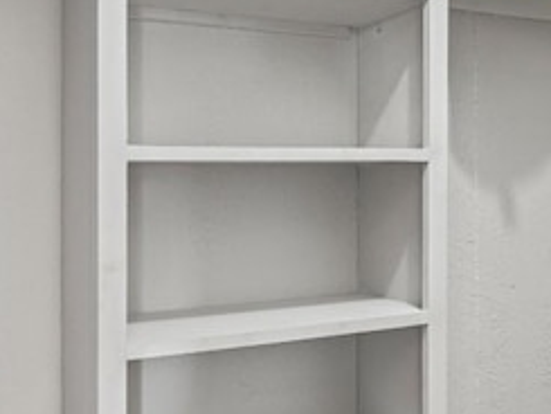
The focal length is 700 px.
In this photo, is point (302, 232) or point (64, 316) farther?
point (302, 232)

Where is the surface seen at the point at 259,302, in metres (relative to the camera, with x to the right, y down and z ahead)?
(-0.04, 0.22, 1.59)

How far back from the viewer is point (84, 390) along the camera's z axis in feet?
3.91

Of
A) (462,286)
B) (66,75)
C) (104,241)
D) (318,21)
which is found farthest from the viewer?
(462,286)

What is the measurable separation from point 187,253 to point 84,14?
56 centimetres

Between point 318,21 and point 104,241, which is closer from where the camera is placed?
point 104,241

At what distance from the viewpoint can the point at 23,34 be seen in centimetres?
133

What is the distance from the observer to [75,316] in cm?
126

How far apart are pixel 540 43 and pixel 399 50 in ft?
2.31

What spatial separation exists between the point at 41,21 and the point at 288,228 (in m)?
0.71

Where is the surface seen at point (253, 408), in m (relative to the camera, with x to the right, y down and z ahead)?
(-0.06, 0.46, 1.59)

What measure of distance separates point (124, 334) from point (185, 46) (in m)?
0.67

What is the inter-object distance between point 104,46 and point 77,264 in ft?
1.31

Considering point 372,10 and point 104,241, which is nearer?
point 104,241

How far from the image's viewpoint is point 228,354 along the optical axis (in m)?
1.58

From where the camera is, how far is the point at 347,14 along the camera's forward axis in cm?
155

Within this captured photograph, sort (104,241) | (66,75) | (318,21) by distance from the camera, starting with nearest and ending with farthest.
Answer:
(104,241), (66,75), (318,21)

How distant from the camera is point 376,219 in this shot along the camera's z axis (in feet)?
5.36

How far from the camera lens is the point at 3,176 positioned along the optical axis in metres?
1.31

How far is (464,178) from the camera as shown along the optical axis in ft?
6.30

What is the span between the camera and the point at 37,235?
4.41 feet

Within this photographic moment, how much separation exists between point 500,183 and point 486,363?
1.59 ft

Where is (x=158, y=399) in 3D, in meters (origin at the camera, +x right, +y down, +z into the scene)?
(-0.25, 0.41, 1.47)
